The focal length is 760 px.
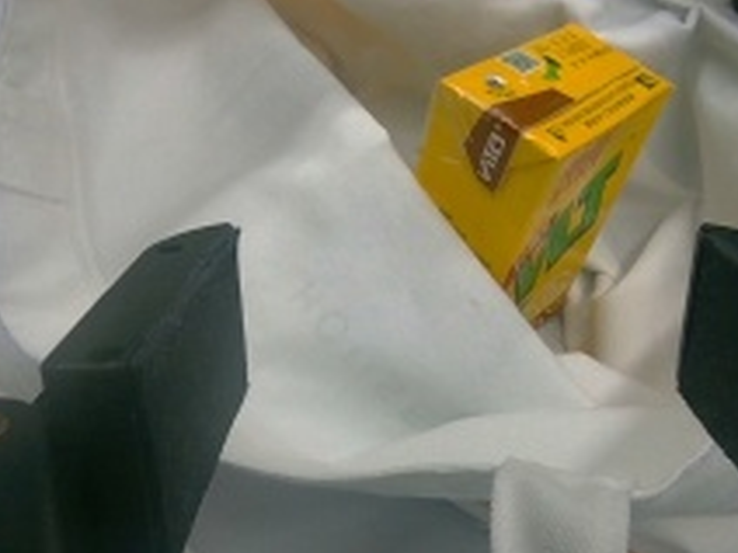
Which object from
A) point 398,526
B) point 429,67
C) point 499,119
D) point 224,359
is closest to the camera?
point 224,359

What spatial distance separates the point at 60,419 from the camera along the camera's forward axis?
7.4 cm

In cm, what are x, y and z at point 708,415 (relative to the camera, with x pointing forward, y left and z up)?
(10.0, -4.7, -1.9)

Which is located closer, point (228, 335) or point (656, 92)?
point (228, 335)

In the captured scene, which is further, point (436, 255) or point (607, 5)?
point (607, 5)

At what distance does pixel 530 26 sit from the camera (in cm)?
26.7

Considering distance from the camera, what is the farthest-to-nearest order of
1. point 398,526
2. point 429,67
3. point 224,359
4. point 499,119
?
point 429,67 > point 398,526 > point 499,119 > point 224,359

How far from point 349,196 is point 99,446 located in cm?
15.7

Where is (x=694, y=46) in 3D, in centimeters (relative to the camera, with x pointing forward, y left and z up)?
(26.5, -11.7, 8.2)

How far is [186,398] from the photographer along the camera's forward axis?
8.5cm

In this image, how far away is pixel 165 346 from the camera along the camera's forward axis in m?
0.079

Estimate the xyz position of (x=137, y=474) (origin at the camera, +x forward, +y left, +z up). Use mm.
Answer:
(75, 23, -20)

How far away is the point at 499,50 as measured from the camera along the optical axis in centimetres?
27.3

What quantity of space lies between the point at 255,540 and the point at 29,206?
0.376 feet

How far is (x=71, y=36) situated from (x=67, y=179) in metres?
0.042

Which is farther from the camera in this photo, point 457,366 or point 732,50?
point 732,50

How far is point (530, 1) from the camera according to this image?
0.263 m

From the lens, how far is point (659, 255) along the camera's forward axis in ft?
0.912

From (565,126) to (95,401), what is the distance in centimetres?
15.4

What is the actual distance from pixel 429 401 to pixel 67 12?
0.154 meters

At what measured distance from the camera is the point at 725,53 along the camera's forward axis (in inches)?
10.28

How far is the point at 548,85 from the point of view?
0.208 metres

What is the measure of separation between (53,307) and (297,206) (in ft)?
0.240
